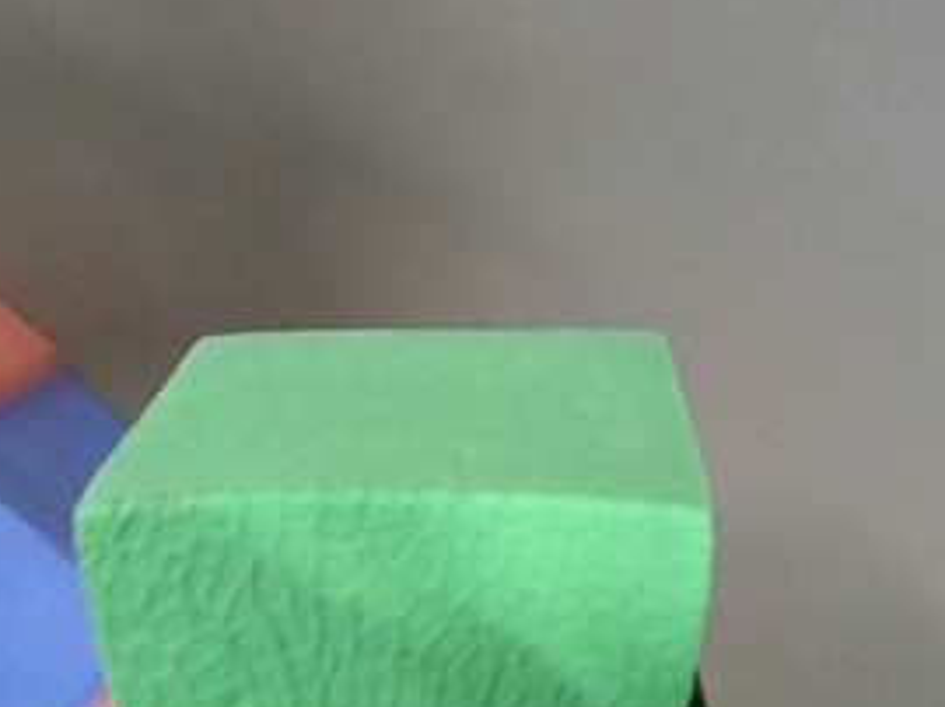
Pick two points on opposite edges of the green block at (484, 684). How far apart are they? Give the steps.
Actual size ≈ 5.4 cm
Edges: (110, 684), (691, 684)
Size in pixels = 691 − 110 = 581 px
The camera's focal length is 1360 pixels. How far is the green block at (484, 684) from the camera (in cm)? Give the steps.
Depth = focal length × actual size ÷ size in pixels = 1360 × 5.4 ÷ 581 = 12.6 cm
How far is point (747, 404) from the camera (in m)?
0.30
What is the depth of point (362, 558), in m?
0.12
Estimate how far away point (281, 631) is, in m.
0.12
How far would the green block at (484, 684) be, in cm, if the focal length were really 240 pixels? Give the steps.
Depth = focal length × actual size ÷ size in pixels = 240 × 5.4 ÷ 581 = 2.2 cm
